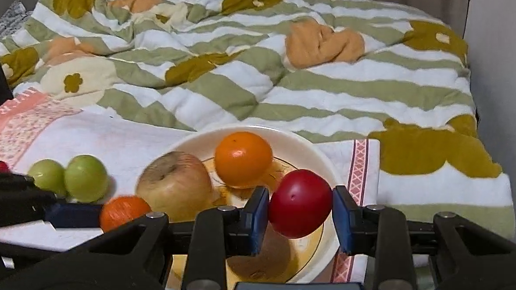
closer one? the large yellowish fruit seen at (175,183) / the red tomato-like fruit seen at (302,201) -> The red tomato-like fruit
